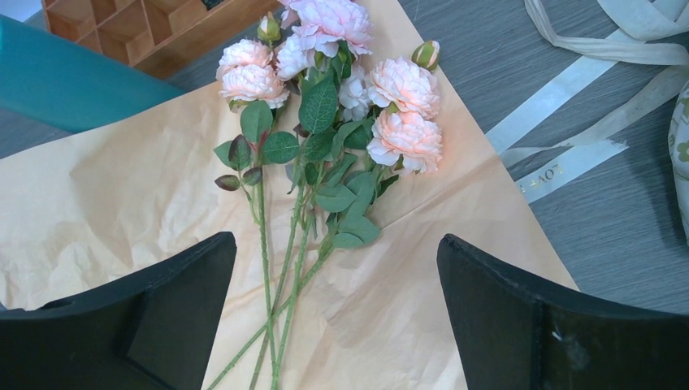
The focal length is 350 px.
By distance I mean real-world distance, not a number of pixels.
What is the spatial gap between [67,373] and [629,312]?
0.104 metres

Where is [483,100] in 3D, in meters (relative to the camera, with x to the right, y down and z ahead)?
(0.145, -0.100, 0.354)

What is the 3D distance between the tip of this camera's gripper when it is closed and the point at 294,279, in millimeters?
253

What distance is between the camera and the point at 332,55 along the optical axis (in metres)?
0.318

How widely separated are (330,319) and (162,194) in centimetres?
24.6

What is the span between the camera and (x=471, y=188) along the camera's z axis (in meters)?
0.311

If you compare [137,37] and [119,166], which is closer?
[119,166]

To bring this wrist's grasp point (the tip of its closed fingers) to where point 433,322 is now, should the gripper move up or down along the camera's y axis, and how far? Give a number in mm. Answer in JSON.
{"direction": "down", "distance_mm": 80}

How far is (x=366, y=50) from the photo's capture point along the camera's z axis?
319 mm

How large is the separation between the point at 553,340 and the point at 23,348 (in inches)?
3.60

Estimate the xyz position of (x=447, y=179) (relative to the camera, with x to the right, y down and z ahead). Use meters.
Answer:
(0.103, -0.019, 0.338)

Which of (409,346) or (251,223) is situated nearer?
(409,346)

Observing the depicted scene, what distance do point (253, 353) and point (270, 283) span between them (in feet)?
0.274

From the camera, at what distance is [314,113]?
32.0 cm

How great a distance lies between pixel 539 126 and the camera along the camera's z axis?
13.22 inches

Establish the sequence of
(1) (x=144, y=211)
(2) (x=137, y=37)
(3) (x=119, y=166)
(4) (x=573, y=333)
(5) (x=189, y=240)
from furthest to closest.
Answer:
(2) (x=137, y=37) > (5) (x=189, y=240) > (1) (x=144, y=211) > (3) (x=119, y=166) > (4) (x=573, y=333)

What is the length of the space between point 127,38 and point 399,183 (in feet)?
1.484

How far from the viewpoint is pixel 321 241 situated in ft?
1.275

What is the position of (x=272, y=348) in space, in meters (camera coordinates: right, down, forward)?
(-0.076, 0.168, 0.395)

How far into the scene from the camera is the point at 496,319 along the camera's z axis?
0.095 m

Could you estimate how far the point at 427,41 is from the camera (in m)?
0.353

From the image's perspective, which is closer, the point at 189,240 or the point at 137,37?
the point at 189,240

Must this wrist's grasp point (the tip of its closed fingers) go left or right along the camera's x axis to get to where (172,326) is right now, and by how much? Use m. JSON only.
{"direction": "left", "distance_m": 0.043}

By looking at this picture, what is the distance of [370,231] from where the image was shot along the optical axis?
35.9cm

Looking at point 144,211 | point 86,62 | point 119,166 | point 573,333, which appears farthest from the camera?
point 144,211

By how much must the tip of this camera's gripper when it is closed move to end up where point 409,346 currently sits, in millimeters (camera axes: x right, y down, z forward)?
(60, 102, 137)

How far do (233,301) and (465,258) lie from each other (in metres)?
0.365
